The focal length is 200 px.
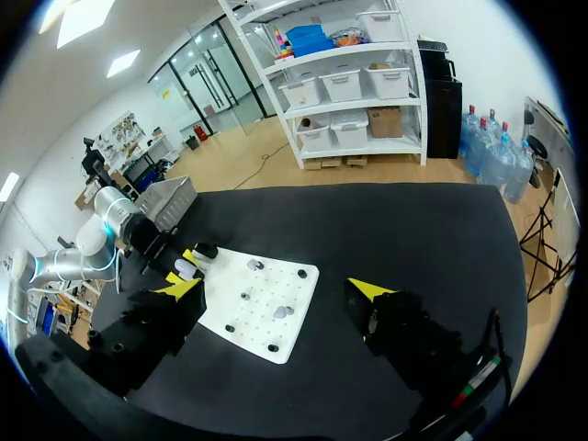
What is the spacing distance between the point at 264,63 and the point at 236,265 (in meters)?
1.554

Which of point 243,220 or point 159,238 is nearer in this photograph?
point 159,238

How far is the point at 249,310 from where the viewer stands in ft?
0.907

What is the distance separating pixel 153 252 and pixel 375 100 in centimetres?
147.3

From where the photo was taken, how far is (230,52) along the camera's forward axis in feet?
8.123

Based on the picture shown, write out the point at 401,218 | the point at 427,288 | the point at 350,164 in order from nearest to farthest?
the point at 427,288, the point at 401,218, the point at 350,164

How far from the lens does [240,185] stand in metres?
2.098

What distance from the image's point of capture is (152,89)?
134.56 inches

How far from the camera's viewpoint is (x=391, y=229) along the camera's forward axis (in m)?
0.286

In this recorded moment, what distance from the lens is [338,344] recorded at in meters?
0.203

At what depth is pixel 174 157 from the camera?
4.054m

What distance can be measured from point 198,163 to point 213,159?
0.402 meters

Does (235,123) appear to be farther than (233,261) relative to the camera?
Yes

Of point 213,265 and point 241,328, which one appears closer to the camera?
point 241,328

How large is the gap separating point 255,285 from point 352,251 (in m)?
0.166

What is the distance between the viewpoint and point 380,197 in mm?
337

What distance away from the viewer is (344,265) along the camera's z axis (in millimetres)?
280

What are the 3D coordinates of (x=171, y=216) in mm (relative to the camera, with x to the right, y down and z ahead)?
(-339, 7, 529)

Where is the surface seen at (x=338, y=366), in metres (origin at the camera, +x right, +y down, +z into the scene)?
(0.072, 0.193, 0.183)

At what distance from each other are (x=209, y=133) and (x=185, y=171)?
60.78 inches

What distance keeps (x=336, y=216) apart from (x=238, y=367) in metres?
0.311

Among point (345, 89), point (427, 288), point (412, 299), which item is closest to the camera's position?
point (412, 299)

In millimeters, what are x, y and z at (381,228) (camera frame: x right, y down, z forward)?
(167, 24, 296)
